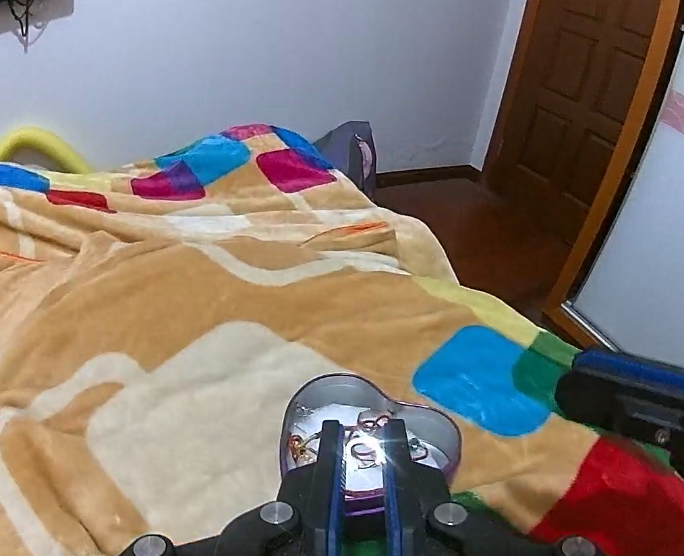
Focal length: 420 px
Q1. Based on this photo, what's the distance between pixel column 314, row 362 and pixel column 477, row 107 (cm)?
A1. 206.5

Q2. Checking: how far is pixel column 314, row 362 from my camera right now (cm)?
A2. 29.2

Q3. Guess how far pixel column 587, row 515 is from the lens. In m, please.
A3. 0.188

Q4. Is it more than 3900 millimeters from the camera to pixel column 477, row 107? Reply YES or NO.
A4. NO

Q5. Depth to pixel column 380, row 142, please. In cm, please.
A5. 178.5

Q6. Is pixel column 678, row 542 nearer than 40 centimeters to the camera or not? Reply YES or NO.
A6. YES

